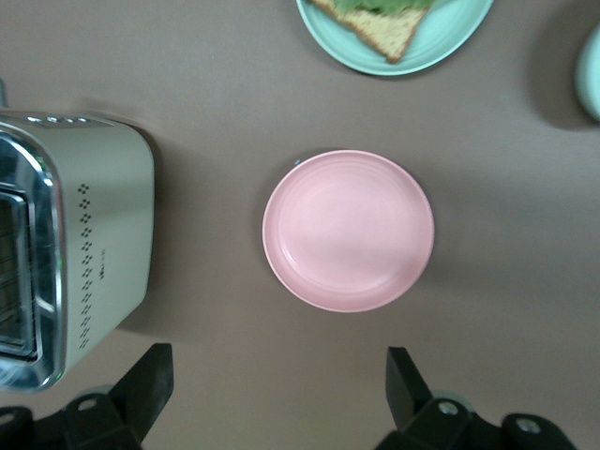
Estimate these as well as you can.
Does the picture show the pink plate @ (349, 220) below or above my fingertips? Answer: above
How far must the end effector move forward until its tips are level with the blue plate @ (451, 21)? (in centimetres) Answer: 22.6 centimeters
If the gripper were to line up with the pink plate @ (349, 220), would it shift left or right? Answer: right
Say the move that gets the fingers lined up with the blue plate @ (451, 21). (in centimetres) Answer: 16.1 centimeters right, 25.5 centimeters up
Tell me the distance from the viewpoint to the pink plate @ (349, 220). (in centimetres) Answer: 44.2 centimeters
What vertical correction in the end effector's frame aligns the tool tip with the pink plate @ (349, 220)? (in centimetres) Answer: 4.8 centimeters up
